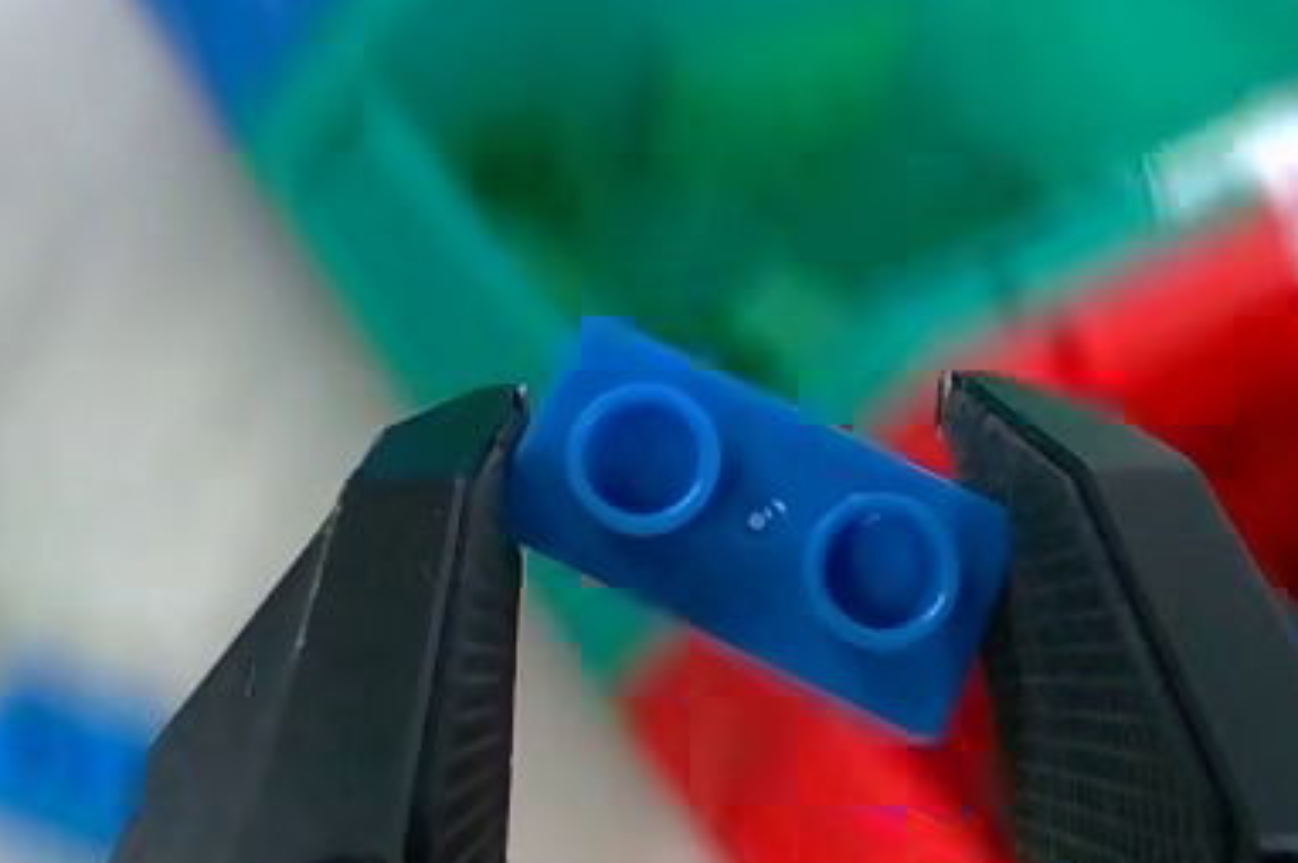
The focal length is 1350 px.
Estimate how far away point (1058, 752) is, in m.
0.075
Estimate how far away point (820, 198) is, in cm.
28.3
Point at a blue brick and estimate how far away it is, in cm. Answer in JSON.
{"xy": [759, 565], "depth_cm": 8.7}
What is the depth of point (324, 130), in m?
0.223
